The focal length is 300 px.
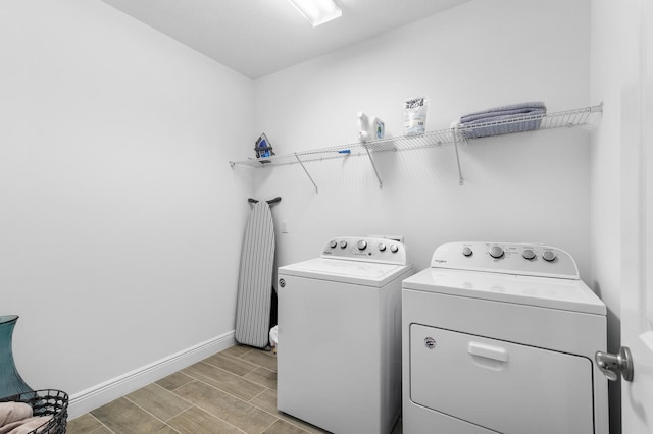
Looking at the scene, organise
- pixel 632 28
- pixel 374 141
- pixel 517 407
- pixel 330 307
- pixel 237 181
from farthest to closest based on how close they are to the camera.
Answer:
pixel 237 181 > pixel 374 141 > pixel 330 307 > pixel 517 407 > pixel 632 28

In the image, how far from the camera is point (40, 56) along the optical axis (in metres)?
1.55

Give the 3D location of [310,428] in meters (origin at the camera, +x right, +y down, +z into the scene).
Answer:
(-0.08, 1.11, 1.56)

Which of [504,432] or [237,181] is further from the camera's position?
[237,181]

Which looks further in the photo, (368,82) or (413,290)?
(368,82)

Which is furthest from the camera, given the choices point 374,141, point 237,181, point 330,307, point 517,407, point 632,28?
point 237,181

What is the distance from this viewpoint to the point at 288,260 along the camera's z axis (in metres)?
2.57

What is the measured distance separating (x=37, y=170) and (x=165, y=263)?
89 centimetres

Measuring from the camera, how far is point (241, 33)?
2123 mm

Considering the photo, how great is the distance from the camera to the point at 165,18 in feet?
6.48

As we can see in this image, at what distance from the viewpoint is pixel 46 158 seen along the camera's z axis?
157 centimetres

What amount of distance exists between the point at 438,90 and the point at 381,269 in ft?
4.01

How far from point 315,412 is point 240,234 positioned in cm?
160

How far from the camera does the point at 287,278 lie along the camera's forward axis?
165 centimetres

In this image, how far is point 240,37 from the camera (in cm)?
217

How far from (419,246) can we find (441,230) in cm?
17

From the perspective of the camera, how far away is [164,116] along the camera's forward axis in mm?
2125

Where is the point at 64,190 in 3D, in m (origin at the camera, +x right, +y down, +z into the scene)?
(-1.45, -0.15, 1.63)

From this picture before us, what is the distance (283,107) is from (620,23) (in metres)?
2.20

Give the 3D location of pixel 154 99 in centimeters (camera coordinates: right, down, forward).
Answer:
(-120, -82, 206)

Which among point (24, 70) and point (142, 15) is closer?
point (24, 70)

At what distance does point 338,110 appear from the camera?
2.31 m

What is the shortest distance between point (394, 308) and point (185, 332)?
1629 mm
